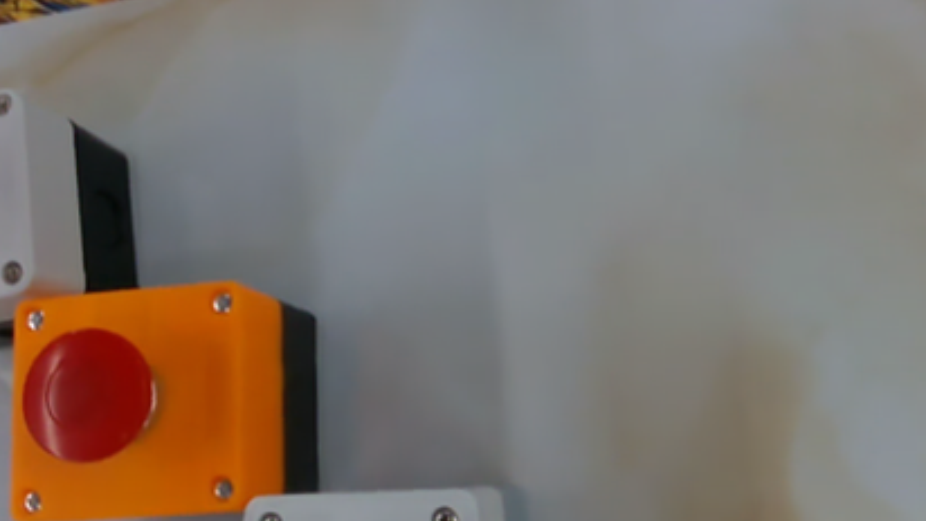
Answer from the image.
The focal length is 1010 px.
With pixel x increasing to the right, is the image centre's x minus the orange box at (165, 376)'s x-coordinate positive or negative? Positive
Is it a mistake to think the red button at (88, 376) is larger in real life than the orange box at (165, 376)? Yes
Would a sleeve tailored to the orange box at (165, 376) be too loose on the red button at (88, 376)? Yes
